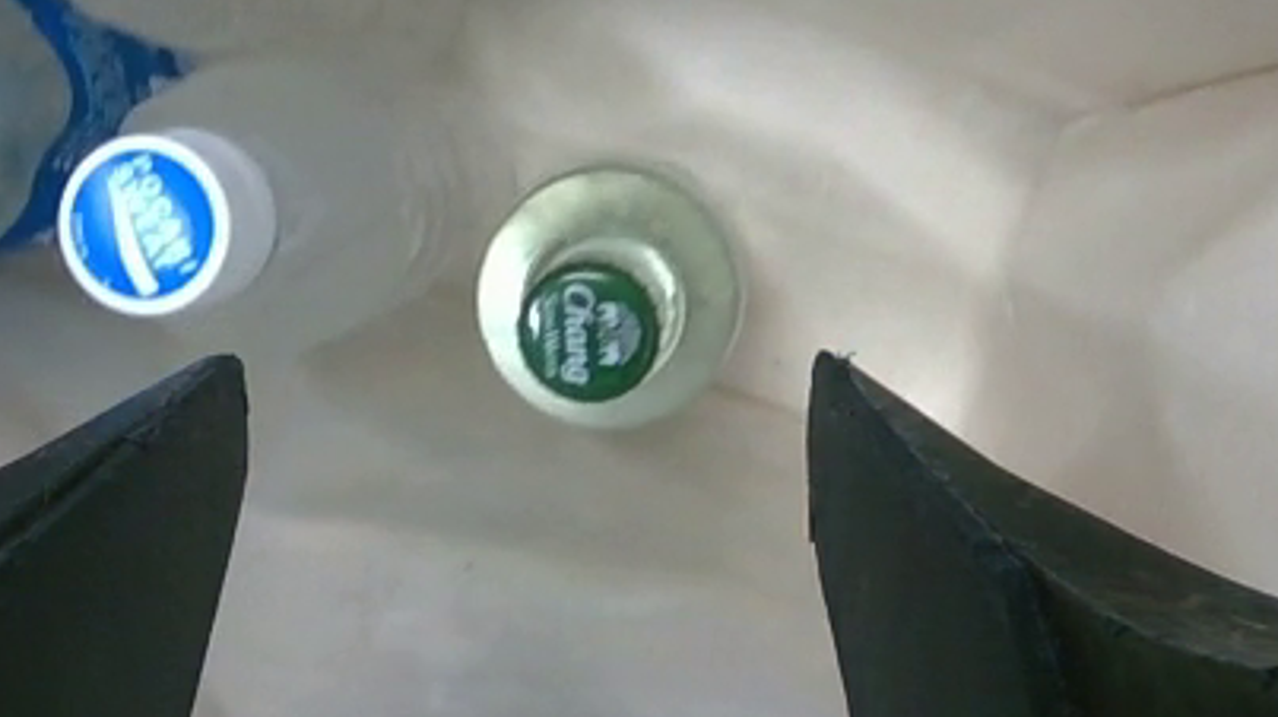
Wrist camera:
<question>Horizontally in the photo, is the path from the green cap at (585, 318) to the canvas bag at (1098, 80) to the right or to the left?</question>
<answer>right</answer>
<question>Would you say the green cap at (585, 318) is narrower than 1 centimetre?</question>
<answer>no</answer>
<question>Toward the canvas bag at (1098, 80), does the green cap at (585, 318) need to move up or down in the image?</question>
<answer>up</answer>
